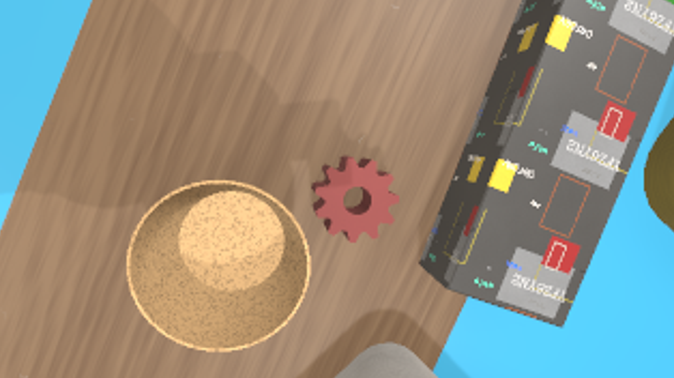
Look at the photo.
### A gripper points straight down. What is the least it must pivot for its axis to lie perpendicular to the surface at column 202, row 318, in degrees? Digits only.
81

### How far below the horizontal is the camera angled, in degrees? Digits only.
82

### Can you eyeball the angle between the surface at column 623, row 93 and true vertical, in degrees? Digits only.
90

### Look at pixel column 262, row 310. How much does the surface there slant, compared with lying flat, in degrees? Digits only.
81

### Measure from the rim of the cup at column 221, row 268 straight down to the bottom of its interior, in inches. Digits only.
1.9

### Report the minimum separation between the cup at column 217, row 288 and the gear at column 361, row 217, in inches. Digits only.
0.4

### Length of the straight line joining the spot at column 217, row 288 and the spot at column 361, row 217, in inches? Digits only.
2.9

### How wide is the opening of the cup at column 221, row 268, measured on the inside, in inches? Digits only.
2.4

